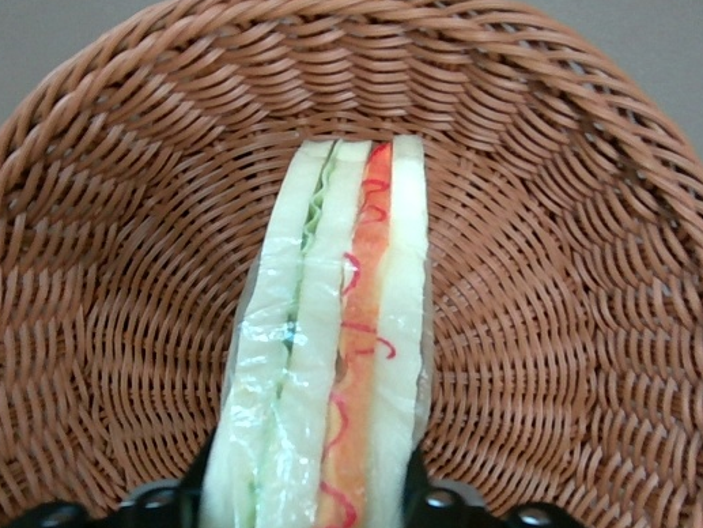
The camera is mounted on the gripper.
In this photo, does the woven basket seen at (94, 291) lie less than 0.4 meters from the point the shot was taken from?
Yes.
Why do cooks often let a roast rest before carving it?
Resting helps the meat hold on to its juices when it is cut.
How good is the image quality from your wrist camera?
The picture is evenly lit but slightly soft and grainy.
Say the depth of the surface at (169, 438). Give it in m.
The depth is 0.229 meters.
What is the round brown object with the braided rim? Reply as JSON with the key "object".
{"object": "wicker basket"}
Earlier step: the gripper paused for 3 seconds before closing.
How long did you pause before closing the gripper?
3 seconds
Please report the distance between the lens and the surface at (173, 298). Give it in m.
About 0.223 meters.
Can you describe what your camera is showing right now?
A layered item that looks like a sandwich in clear wrapping is in front of a round brown wicker basket, with black gripper parts along the bottom edge.
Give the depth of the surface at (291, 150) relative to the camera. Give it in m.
Estimated at 0.211 meters.
